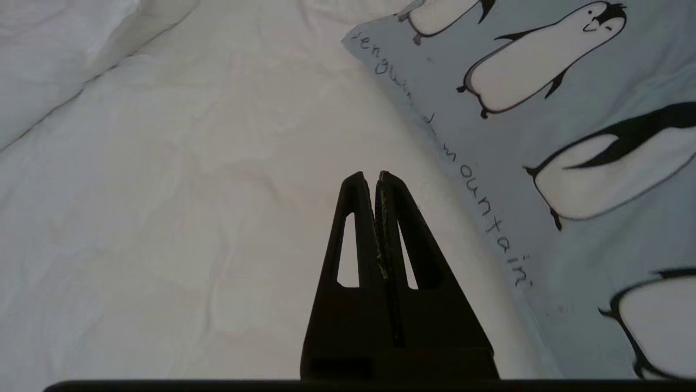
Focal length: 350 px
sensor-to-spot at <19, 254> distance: 660 mm.
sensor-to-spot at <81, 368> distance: 521 mm.
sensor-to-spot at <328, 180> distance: 487 mm.
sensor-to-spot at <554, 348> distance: 287 mm.
